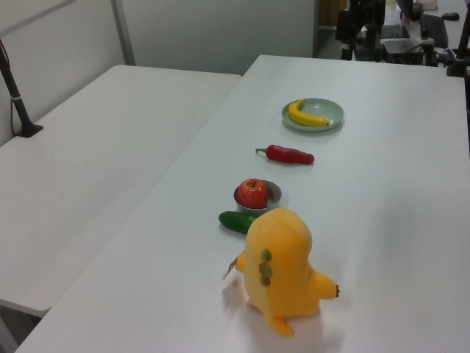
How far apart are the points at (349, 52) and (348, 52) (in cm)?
0.2
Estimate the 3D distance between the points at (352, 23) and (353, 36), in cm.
3.0
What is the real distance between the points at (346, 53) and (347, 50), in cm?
0.6
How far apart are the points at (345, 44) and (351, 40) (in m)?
0.014
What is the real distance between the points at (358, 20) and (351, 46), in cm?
5.1
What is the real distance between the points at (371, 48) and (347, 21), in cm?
14.0
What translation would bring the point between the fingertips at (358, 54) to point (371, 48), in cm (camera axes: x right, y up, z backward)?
3.5, 1.8, -2.0
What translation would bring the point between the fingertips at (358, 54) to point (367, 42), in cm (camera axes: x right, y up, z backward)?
2.7, 3.1, -2.0
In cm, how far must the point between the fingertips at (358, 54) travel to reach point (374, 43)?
4.8
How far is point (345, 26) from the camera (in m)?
0.880
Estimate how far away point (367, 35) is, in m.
0.981
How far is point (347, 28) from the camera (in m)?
0.879
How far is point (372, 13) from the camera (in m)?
0.913
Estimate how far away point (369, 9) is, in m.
0.913
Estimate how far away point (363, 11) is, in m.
0.899
